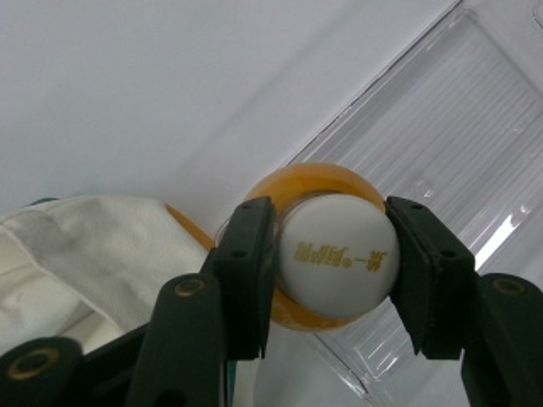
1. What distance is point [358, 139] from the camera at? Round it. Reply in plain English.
From the lens, point [358, 139] is about 26 cm away.
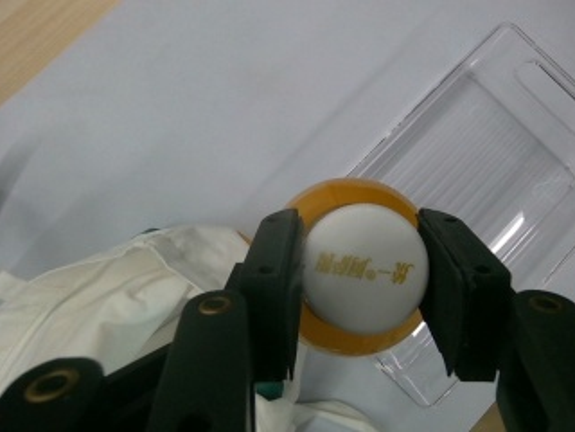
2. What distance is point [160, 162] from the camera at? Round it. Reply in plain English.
From the lens, point [160, 162] is about 36 cm away.
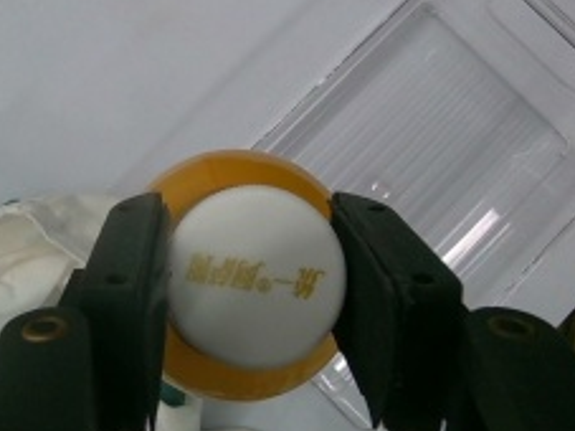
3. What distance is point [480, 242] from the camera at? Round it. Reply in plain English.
From the lens, point [480, 242] is about 41 cm away.
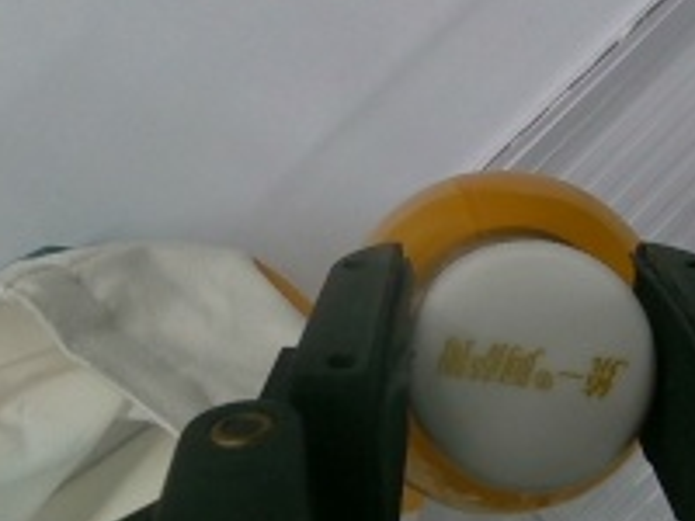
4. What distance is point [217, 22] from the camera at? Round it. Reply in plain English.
From the lens, point [217, 22] is about 30 cm away.
